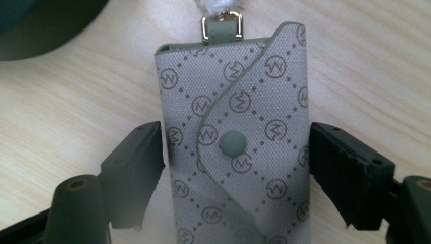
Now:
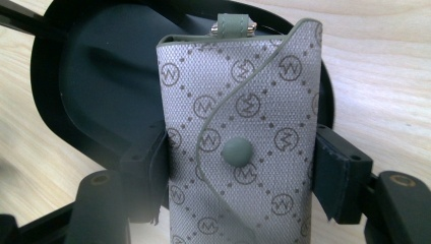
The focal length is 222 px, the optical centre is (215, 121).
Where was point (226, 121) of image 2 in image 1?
moved
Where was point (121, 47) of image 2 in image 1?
out of view
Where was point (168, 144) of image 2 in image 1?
on the gripper
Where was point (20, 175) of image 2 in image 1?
out of view
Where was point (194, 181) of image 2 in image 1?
moved
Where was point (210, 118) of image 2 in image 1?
moved
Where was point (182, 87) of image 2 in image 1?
moved
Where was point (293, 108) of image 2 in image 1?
moved
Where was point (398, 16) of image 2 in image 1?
out of view
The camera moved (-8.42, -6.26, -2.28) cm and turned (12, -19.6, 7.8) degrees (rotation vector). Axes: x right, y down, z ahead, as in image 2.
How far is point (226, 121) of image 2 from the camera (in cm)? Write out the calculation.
In image 1: it moved, so can't triangulate
Depth: about 7.6 cm
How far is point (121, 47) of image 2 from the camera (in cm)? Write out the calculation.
In image 1: out of view, so can't triangulate
Depth: about 21.9 cm
